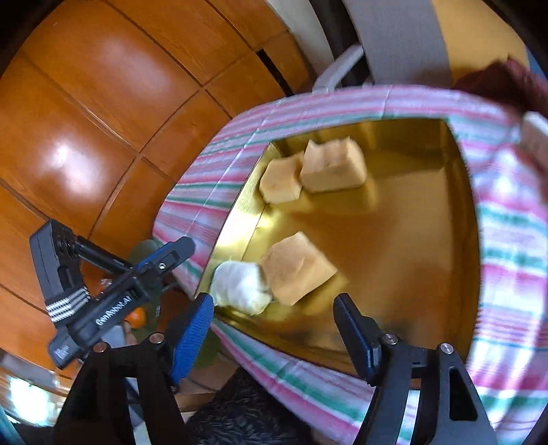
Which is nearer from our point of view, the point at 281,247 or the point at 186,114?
the point at 281,247

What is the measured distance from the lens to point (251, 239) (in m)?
0.305

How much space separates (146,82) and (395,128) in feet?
2.729

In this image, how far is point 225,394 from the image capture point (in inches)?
10.02

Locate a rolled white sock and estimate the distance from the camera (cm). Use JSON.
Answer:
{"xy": [241, 288], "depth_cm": 21.5}

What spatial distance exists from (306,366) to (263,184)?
24.0 centimetres

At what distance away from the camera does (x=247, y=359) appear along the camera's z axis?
22.1 cm

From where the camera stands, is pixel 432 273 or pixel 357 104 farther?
pixel 357 104

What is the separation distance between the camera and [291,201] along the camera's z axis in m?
0.297

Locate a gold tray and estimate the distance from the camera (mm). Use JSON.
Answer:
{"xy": [411, 240], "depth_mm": 179}

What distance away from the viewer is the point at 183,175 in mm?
639

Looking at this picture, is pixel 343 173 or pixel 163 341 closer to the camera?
pixel 163 341

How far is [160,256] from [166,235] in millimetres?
383

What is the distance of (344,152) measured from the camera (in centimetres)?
21.6

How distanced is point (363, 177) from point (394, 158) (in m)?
0.058

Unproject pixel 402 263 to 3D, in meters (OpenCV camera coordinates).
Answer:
(0.125, 0.023, 0.175)

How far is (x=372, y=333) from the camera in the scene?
76 mm

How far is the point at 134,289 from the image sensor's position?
118 mm

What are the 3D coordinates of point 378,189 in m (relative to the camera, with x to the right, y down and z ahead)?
(0.127, -0.061, 0.227)
